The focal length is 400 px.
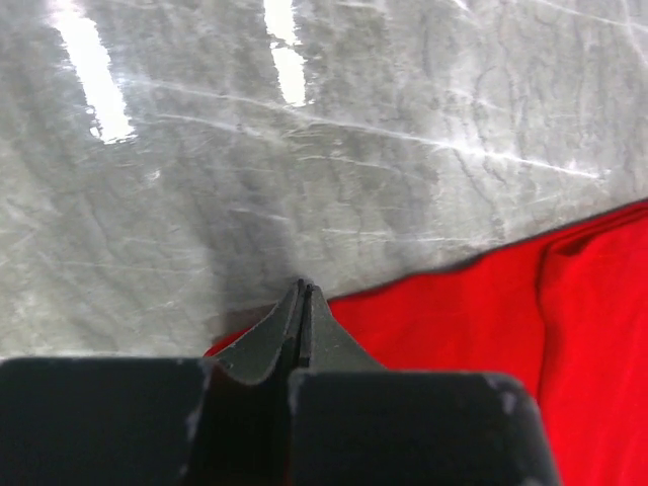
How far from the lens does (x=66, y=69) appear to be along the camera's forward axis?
0.351 feet

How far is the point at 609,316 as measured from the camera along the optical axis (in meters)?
0.194

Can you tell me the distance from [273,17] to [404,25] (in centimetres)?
4.1

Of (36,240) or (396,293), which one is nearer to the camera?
(36,240)

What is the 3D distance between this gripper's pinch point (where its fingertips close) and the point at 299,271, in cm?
0.8

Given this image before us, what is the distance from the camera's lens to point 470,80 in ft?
0.442

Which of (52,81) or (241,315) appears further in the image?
(241,315)

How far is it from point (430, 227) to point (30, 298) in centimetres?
14.3

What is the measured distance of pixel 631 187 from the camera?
0.561ft

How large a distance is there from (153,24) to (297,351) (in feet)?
0.313

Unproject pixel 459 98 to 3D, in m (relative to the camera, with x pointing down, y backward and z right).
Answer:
(-0.051, -0.136, 0.047)

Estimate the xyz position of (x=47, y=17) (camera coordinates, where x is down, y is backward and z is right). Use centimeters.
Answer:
(-5.9, -10.2, -7.1)

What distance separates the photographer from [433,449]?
30mm

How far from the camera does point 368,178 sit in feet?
0.461

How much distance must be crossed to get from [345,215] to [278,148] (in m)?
0.034

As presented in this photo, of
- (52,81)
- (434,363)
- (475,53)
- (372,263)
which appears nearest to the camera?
(52,81)

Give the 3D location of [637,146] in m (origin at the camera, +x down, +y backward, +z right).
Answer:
(-0.041, -0.163, 0.131)

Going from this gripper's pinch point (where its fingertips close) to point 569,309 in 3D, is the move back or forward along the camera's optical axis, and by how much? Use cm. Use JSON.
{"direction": "forward", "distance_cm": 3.4}

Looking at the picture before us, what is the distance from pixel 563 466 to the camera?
237mm

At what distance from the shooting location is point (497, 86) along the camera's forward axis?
0.453 feet

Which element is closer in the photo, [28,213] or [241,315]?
[28,213]

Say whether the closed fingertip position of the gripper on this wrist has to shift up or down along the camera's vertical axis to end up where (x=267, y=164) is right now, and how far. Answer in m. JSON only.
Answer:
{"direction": "up", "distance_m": 0.044}

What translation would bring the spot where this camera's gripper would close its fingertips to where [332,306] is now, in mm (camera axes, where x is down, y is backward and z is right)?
(6, -6, 10)

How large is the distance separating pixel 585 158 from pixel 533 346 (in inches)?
3.57

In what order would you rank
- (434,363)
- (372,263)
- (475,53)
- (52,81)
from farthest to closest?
(434,363) → (372,263) → (475,53) → (52,81)

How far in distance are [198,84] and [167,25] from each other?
1.7 cm

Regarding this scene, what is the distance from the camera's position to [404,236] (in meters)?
0.154
